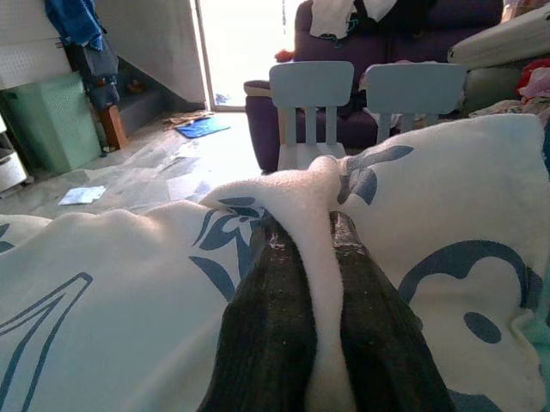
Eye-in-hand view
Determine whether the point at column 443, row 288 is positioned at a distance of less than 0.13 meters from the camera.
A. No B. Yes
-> B
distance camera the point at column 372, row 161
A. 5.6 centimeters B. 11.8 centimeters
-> B
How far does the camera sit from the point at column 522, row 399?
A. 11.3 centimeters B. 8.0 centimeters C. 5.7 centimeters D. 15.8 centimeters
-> B
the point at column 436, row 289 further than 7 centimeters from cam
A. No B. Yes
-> B
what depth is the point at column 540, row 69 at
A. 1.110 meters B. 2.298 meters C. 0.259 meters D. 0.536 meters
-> A
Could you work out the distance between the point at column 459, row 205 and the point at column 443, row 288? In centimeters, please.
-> 2.5 centimeters
